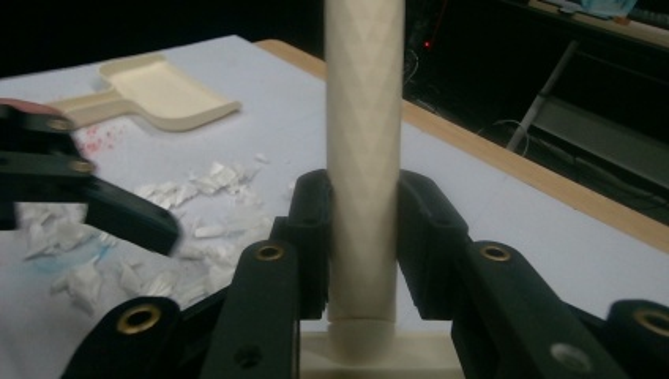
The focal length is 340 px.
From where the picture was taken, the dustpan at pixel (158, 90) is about 43.8 cm away.
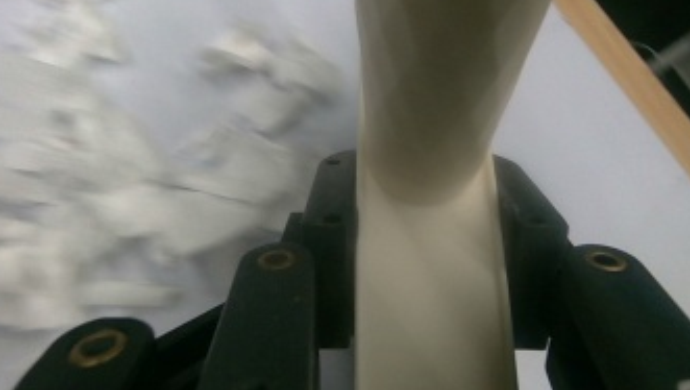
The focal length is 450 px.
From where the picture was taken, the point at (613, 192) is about 22.7 cm away.
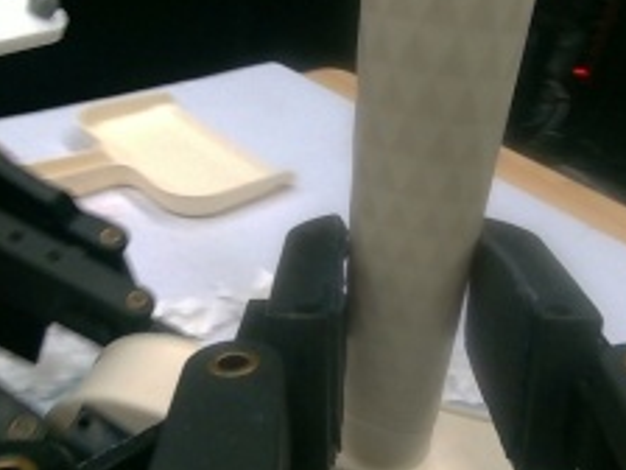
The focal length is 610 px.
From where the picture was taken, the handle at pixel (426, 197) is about 8.3 cm away.
